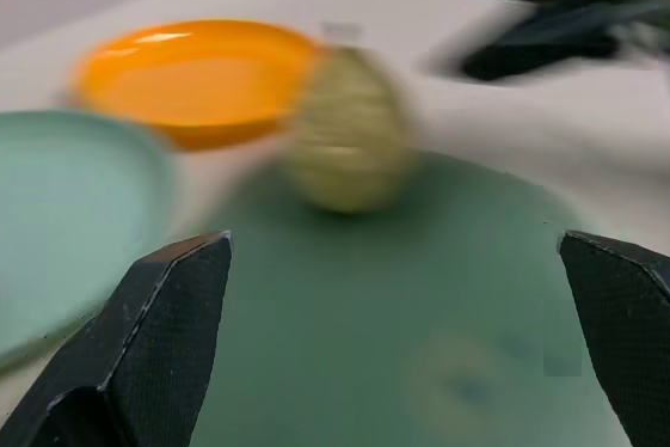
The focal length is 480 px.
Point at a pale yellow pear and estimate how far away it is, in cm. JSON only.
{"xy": [350, 155], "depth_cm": 22.7}
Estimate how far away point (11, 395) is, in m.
0.179
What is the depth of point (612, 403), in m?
0.083
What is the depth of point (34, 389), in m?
0.056
